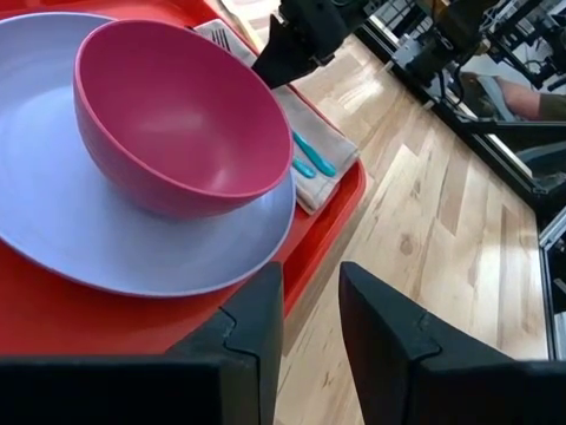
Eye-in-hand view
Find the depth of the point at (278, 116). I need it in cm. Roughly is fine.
I'd say 29 cm.
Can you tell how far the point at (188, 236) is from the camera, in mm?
Its depth is about 288 mm.
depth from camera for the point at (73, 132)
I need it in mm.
Roughly 283 mm from the viewpoint.
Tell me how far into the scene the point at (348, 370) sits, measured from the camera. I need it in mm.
The point at (348, 370) sits about 312 mm away.
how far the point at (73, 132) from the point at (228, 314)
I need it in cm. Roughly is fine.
Around 27 cm, point to point.
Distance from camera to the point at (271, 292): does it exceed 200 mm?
No.
